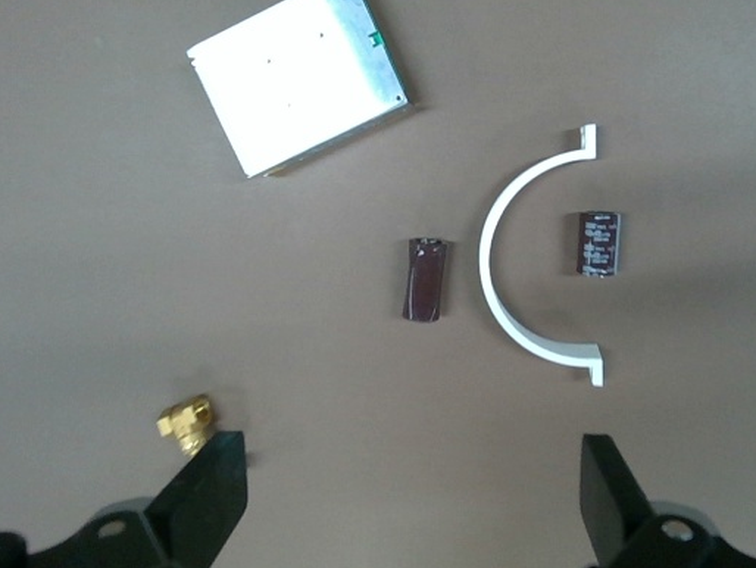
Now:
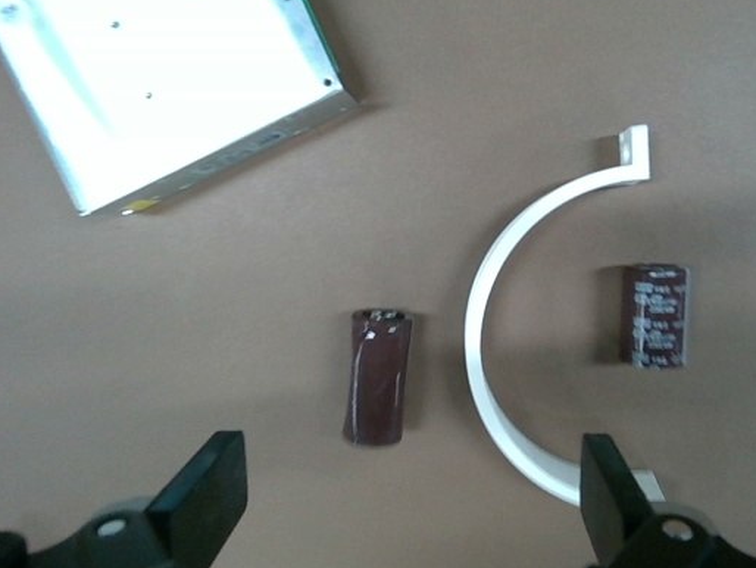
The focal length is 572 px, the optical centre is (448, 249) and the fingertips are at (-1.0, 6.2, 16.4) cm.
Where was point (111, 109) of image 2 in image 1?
[261, 116]
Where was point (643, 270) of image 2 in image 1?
[591, 214]
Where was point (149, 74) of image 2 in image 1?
[284, 94]
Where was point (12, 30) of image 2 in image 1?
[205, 66]
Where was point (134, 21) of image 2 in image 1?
[275, 61]
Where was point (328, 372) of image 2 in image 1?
[392, 277]
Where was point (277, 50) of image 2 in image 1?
[367, 78]
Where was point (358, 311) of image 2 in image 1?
[412, 238]
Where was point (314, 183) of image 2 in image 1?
[384, 157]
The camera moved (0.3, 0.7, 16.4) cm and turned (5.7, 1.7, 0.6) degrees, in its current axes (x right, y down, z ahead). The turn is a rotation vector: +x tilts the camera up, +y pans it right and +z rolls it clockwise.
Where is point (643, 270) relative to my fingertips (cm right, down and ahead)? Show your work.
Match in image 1: (591, 214)
Lens distortion: small
Corrected for the turn = (591, 214) rotated by (-5.7, -1.7, -0.6) degrees = (573, 270)
Shift in x = 573 - 643 = -70 px
Pixels from centre = 573 - 448 = 125 px
Depth = (focal length · move right - pixels from centre · move ahead) / shift = (572 · 0.3 - 125 · 16.4) / (-70) = (171.6 - 2050) / (-70) = -1878.4 / (-70) = 26.8 cm
Right of the camera = (x - centre x) · depth / focal length = (643 - 448) · 26.8 / 572 = 9.1 cm
Down from the camera = (y - centre y) · depth / focal length = (270 - 249) · 26.8 / 572 = 1.0 cm
Offset = (right, down, depth) - fingertips = (9.1, 1.0, 26.8) - (-1.0, 6.2, 16.4) = (10.1, -5.2, 10.4) cm
Between the fingers? no
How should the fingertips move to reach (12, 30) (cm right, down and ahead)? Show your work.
Match in image 1: (205, 66)
Lens distortion: small
Corrected for the turn = (205, 66) rotated by (-5.7, -1.7, -0.6) degrees = (190, 128)
Shift in x = 190 - 12 = 178 px
Pixels from centre = 190 - 448 = -258 px
Depth = (focal length · move right - pixels from centre · move ahead) / shift = (572 · 0.3 - (-258) · 16.4) / 178 = (171.6 - (-4231.2)) / 178 = 4402.8 / 178 = 24.7 cm
Right of the camera ≈ -19.1 cm
Down from the camera ≈ -9.6 cm
Offset = (right, down, depth) - fingertips = (-19.1, -9.6, 24.7) - (-1.0, 6.2, 16.4) = (-18.1, -15.8, 8.3) cm
Between the fingers? no
